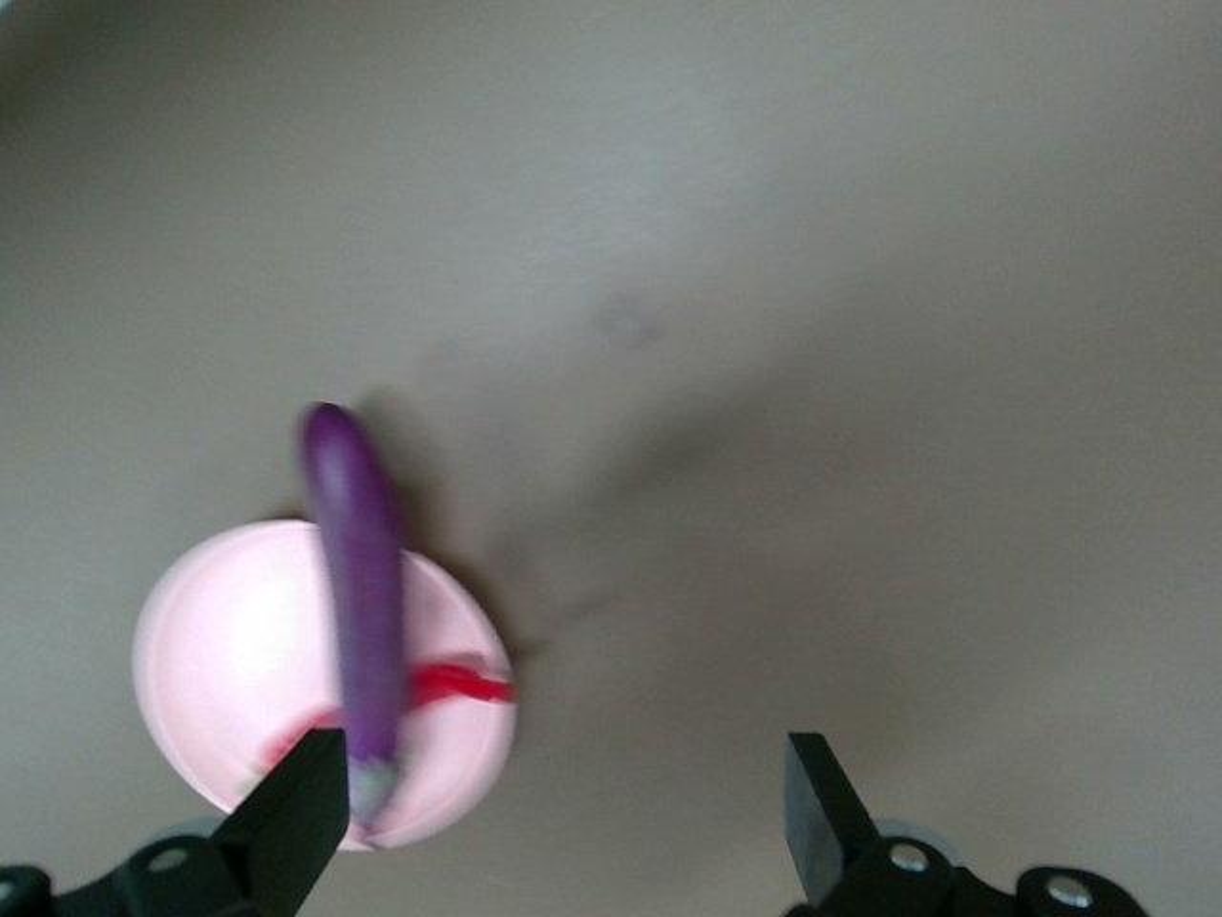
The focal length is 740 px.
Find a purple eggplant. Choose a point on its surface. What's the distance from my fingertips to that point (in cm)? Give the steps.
Where the fingertips would meet: pixel (570, 746), depth ~ 16.4 cm
Purple eggplant: pixel (356, 572), depth ~ 34.2 cm
Forward = object depth - fingertip depth = 34.2 - 16.4 = 17.8 cm
Right of the fingertips ~ -11.0 cm
Down from the fingertips ~ -1.3 cm
Distance = sqrt(forward**2 + right**2 + down**2) = sqrt(17.8**2 + (-11.0)**2 + (-1.3)**2) = 21.0 cm
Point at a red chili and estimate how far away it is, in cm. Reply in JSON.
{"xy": [461, 682], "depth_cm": 39.5}
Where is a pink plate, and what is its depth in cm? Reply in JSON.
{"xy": [210, 648], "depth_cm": 40.9}
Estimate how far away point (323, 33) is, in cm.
33.5
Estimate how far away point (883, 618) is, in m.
0.403
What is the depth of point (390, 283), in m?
0.364
